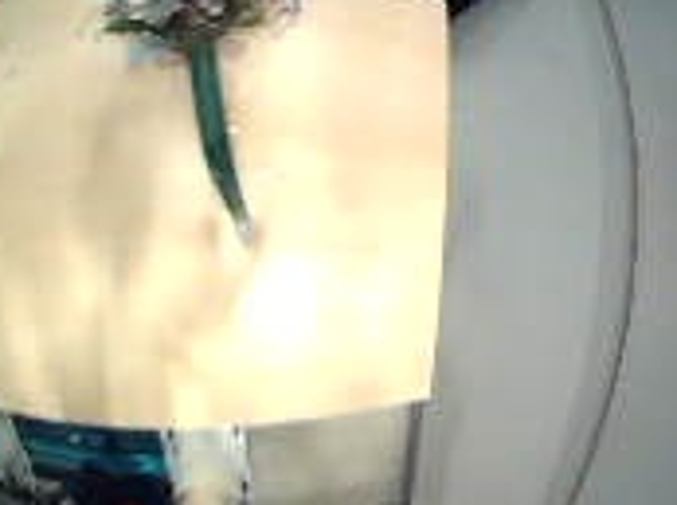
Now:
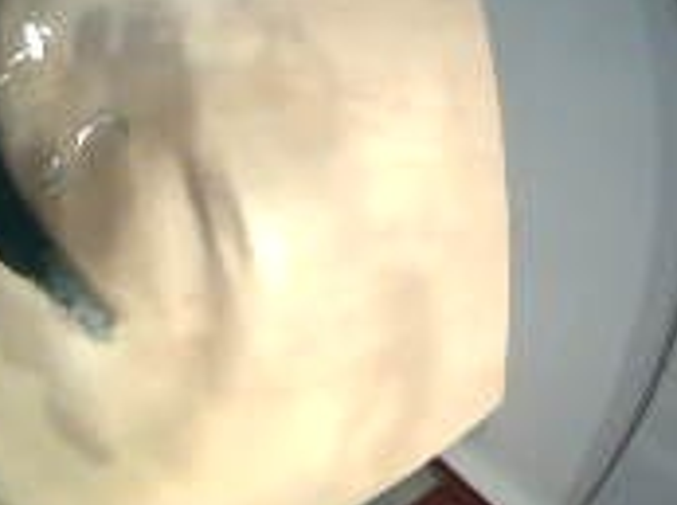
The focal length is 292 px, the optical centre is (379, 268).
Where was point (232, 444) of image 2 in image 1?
[271, 318]
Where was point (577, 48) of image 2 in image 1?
[550, 181]
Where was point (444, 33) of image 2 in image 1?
[418, 172]
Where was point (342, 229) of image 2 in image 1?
[351, 242]
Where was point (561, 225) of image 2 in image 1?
[523, 313]
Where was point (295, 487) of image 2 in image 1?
[284, 367]
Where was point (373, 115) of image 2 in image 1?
[375, 202]
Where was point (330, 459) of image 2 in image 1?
[309, 359]
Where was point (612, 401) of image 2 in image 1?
[552, 476]
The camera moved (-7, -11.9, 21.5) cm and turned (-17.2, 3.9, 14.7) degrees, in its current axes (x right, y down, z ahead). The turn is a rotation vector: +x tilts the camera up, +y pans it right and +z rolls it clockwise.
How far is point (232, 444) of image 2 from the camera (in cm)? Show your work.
Match in image 1: (271, 318)
Lens distortion: too large to triangulate
Depth by eye ≈ 15.7 cm
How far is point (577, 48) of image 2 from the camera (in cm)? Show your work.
Match in image 1: (550, 181)
Lens distortion: too large to triangulate
Depth by eye ≈ 42.8 cm
